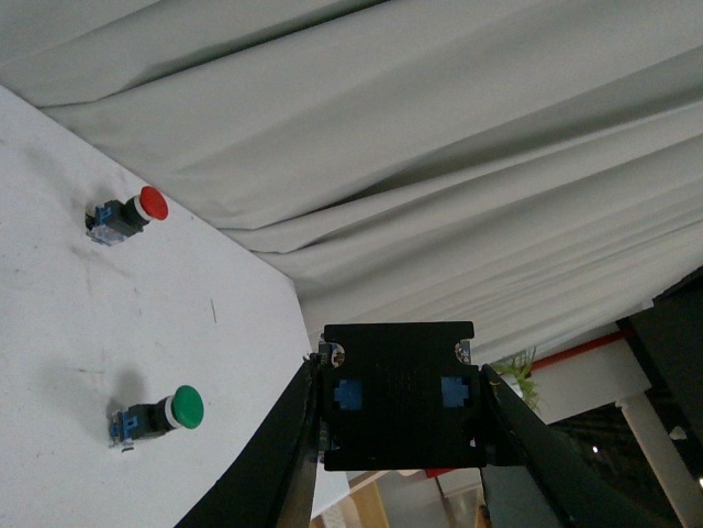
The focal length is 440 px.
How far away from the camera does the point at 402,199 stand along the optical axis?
72.7 centimetres

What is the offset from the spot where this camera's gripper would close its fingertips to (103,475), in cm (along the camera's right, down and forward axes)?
(-21.5, 14.8, 25.7)

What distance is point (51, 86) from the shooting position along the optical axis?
415 mm

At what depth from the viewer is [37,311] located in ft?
1.171

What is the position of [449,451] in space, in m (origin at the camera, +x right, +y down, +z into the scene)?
(0.019, 0.036, 0.086)

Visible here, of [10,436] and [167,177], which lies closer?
[10,436]

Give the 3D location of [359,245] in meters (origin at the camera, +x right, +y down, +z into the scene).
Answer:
(0.014, -0.048, 0.855)

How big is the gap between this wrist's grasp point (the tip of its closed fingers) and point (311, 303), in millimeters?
964

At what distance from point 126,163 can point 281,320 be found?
0.447m

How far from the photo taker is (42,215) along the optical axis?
0.400 m

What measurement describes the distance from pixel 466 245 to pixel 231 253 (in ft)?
1.704

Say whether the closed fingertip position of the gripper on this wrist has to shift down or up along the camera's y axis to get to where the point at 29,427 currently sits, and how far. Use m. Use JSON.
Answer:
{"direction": "down", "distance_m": 0.092}

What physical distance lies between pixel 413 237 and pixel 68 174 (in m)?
0.622

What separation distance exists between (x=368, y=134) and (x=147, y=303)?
0.344 metres

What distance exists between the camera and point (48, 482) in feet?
1.030

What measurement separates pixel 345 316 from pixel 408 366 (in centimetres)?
96.2

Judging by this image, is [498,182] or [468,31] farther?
[498,182]

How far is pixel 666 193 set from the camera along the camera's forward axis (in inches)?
39.64

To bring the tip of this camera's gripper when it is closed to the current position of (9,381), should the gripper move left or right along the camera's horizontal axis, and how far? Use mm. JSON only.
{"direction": "left", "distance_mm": 257}

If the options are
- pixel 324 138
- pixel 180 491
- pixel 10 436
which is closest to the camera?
pixel 10 436

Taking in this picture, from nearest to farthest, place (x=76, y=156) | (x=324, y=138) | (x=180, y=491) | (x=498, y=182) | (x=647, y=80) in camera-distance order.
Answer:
(x=180, y=491) < (x=76, y=156) < (x=324, y=138) < (x=647, y=80) < (x=498, y=182)

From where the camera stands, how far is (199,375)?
542mm

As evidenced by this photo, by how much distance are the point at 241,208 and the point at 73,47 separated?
33.1 centimetres

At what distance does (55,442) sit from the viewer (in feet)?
1.080

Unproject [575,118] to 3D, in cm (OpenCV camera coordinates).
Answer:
(33.4, -22.8, 65.2)

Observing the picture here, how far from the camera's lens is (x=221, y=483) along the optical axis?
2.50 inches

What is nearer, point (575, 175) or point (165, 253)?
point (165, 253)
